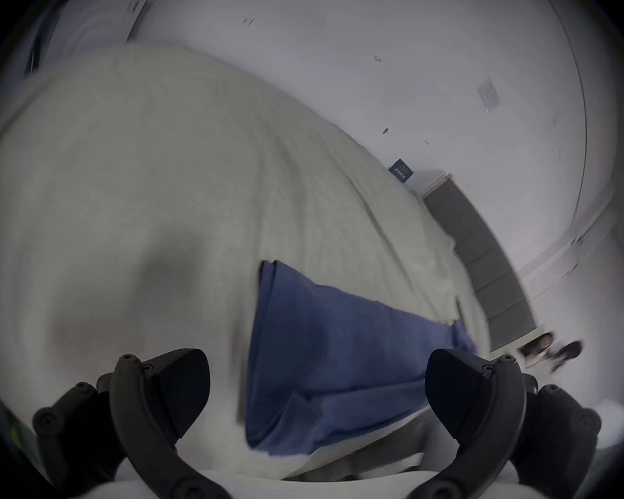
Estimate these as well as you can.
What's farther from the viewpoint: the point at (356,86) or the point at (265,365)?
point at (356,86)

what is distance of the point at (390,277) to the camera
Report lengths in m.
0.353

For the log: distance between the point at (304,101) and the point at (265,365), in m?
1.131

Figure out whether the point at (194,243) or the point at (304,101) is nearer the camera.
point at (194,243)

Now find how far the point at (161,264) is from the point at (194,243). Report lengths in m.
0.035

How distant is the point at (390,277) from the point at (356,86), in m?
1.026

How far away does the point at (161,264) sit from the point where this was shot, in m?
0.127

